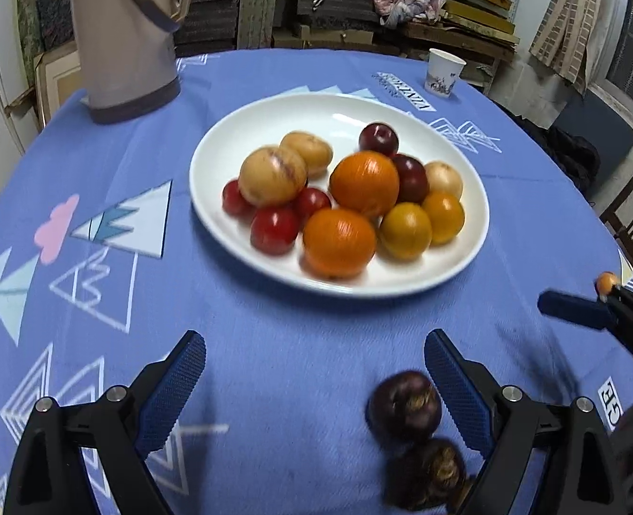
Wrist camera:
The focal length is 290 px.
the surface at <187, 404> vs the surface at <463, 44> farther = The surface at <463, 44>
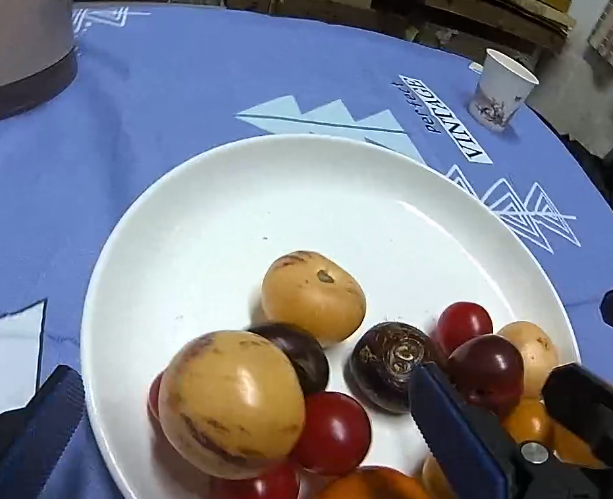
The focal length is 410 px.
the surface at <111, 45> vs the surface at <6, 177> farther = The surface at <111, 45>
